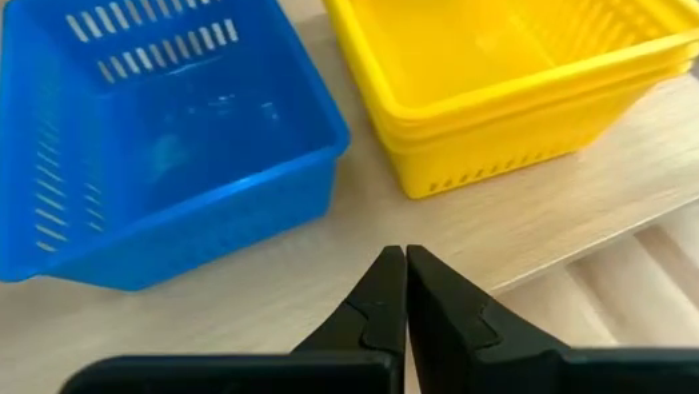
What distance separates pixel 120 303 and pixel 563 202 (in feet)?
0.632

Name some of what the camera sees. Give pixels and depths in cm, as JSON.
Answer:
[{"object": "shelf", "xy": [624, 221], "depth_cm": 18.0}]

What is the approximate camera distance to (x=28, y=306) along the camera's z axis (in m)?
0.184

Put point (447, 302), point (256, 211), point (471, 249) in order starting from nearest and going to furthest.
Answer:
1. point (447, 302)
2. point (256, 211)
3. point (471, 249)

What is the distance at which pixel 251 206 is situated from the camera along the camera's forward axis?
0.152 meters

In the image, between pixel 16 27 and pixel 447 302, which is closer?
pixel 447 302

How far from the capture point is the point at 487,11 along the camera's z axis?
0.246 meters

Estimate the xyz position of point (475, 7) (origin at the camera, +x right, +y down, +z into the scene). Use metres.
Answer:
(0.074, -0.111, 0.249)

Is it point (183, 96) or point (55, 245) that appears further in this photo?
point (183, 96)

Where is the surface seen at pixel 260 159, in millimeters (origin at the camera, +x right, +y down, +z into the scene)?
(-43, -18, 214)

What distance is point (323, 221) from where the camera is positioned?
0.193 metres

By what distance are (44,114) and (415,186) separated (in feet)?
0.536

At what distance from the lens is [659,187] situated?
0.612 feet

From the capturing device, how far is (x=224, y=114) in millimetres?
233

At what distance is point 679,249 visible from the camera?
0.688 ft

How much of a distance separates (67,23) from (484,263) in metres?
0.228

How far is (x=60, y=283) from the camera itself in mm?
188

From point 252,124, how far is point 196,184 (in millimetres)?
42
